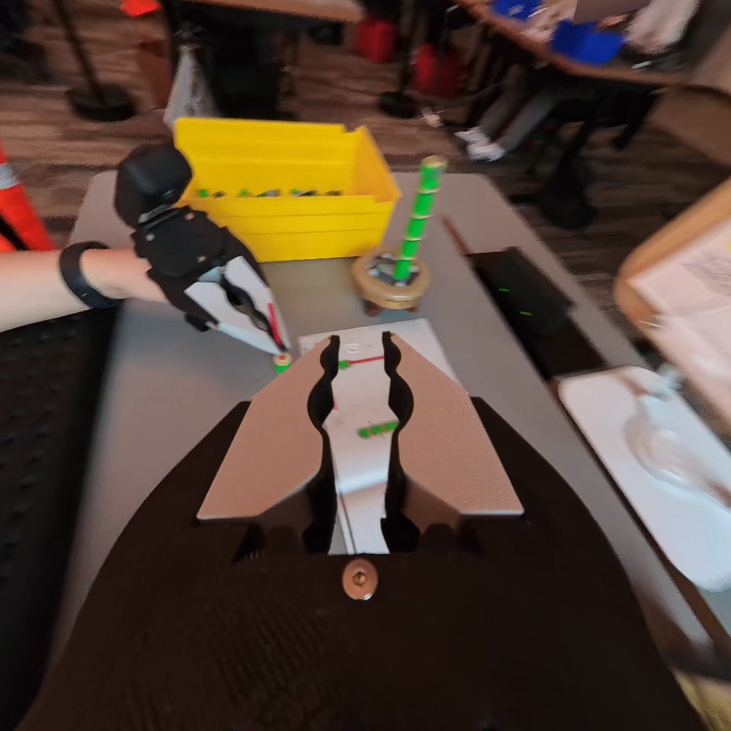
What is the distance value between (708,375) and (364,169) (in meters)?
0.498

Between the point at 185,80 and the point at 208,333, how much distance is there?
1327mm

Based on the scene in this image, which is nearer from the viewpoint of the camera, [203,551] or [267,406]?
[203,551]

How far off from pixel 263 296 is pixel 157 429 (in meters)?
0.167

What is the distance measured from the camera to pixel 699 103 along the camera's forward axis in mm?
4307

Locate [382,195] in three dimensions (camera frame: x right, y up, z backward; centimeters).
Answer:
(2.5, 24.6, -44.4)

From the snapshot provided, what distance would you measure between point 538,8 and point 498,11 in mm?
235

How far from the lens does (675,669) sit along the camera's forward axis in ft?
0.720

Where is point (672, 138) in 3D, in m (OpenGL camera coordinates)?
(3.410, 2.527, -3.406)

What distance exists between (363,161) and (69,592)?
61.3 centimetres

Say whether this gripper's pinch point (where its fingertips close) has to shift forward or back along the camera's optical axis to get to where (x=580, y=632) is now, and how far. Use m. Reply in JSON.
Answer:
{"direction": "back", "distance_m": 0.109}

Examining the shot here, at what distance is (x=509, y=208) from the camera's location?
2.087 ft

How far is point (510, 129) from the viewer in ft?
7.337

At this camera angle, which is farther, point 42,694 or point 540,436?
point 540,436

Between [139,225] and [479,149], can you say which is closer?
[139,225]

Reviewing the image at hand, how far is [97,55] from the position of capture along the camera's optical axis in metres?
2.578

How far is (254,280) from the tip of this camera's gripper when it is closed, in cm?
20.2

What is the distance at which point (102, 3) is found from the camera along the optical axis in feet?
11.018

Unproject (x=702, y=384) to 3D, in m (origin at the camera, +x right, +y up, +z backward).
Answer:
(0.264, -0.015, -0.241)

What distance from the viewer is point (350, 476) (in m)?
0.292

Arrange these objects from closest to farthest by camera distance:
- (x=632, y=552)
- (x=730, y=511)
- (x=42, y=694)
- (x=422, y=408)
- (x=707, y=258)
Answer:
1. (x=42, y=694)
2. (x=422, y=408)
3. (x=707, y=258)
4. (x=632, y=552)
5. (x=730, y=511)

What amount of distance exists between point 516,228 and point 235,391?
585 millimetres

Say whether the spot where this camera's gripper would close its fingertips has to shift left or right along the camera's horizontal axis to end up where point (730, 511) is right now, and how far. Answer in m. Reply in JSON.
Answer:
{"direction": "right", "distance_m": 0.390}

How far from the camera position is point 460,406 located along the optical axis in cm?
9.2

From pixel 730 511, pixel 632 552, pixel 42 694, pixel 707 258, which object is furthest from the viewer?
pixel 730 511

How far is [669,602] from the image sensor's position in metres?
0.276

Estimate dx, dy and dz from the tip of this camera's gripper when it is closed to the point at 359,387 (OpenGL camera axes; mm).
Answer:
(-5, -38, -203)
